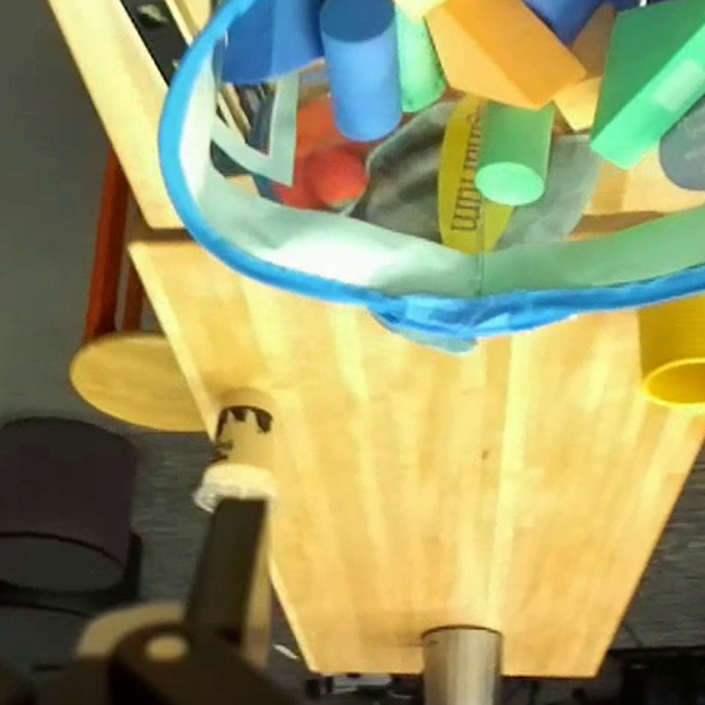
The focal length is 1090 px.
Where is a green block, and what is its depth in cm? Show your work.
Position in the image: (686, 36)
Edge pixels: (620, 14), (701, 95)
Apparent span = √((701 − 620)² + (95 − 14)²) = 115 px
Real span ≈ 6.0 cm
Distance from the camera = focal length × real span ÷ apparent span = 1090 × 6.0 ÷ 115 = 56.9 cm
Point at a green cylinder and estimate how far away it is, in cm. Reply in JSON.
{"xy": [516, 128], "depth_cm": 59.9}
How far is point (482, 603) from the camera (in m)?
1.938
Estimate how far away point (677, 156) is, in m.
0.576
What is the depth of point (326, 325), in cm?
113.2
